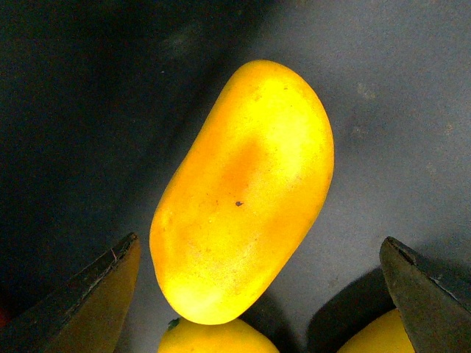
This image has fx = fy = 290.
**How much approach distance remains between the fingertips and the mango at 243,183? Answer in a sentence.**
Projected onto the approach axis, the distance from the fingertips to the mango at 243,183 comes to 1.5 cm.

